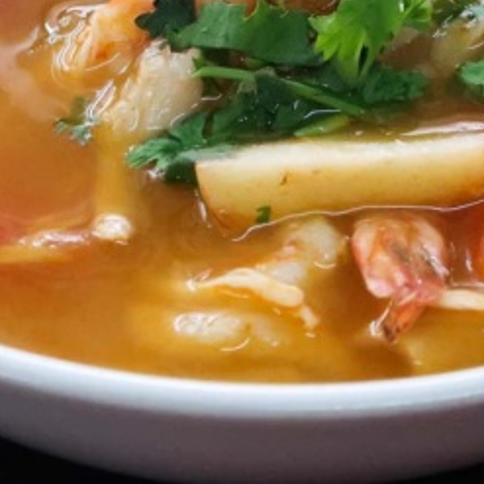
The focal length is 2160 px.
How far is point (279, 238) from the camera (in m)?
0.291
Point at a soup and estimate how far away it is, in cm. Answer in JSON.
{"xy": [277, 53], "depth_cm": 29.9}
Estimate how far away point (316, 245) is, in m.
0.288
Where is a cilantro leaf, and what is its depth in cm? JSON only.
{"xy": [249, 34], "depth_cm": 29.9}
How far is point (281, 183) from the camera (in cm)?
29.0
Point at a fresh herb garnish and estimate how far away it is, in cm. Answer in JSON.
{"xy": [328, 44], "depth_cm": 29.6}
